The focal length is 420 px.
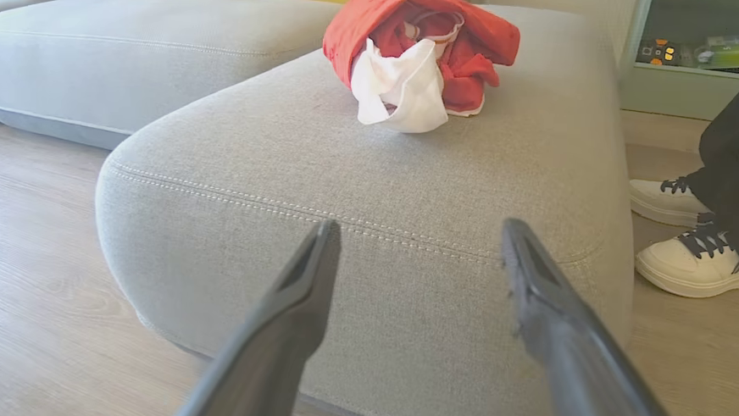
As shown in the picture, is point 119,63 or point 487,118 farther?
point 119,63

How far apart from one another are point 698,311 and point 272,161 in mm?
747

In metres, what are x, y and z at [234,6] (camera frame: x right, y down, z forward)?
(-0.344, -0.517, 1.087)

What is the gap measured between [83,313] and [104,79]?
53.4 cm

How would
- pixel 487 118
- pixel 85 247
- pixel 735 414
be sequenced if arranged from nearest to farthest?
pixel 487 118 → pixel 735 414 → pixel 85 247

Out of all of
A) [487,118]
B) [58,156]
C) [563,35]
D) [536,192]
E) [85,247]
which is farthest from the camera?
[58,156]

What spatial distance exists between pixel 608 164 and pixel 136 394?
66.9cm

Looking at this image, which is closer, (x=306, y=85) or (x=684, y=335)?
(x=306, y=85)

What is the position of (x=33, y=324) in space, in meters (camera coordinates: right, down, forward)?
(-0.532, 0.184, 0.737)

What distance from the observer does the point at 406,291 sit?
33.3cm

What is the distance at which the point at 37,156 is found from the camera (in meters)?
1.23

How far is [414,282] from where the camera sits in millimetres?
329

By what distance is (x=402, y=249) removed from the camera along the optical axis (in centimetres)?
33.1

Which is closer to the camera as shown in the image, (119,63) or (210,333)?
(210,333)

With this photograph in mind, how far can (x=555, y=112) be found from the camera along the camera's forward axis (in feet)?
1.46

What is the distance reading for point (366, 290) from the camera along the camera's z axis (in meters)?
0.35

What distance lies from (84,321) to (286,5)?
823 mm

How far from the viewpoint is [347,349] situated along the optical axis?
39.2 cm

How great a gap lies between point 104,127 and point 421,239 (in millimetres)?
1026

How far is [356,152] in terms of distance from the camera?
0.40 m

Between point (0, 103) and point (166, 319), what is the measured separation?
109.6 centimetres

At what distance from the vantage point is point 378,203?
350mm

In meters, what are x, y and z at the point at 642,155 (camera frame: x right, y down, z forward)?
(0.822, -0.157, 1.143)
